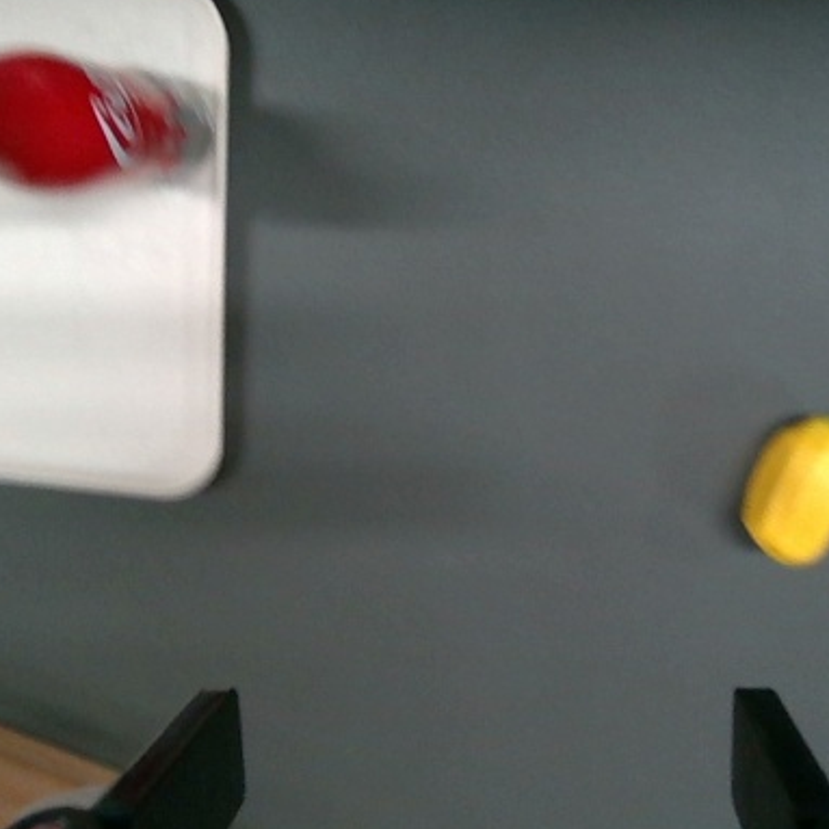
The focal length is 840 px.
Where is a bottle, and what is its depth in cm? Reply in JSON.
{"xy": [46, 120], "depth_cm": 28.7}
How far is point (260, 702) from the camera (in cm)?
51.1
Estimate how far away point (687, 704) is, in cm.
52.2
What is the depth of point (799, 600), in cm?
50.2
